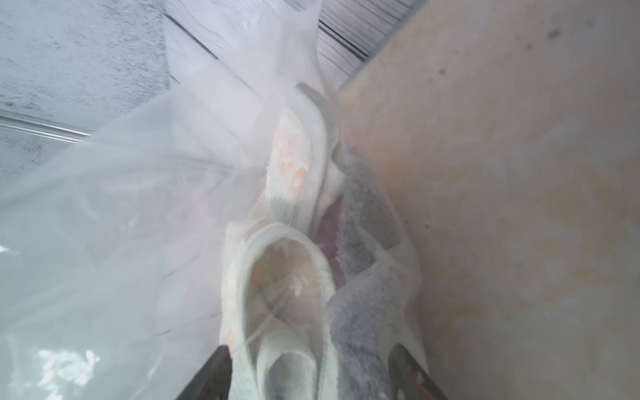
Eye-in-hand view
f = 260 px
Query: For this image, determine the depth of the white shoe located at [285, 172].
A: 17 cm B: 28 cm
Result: A
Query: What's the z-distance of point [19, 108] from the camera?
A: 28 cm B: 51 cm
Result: B
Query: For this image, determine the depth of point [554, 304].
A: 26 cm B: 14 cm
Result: B
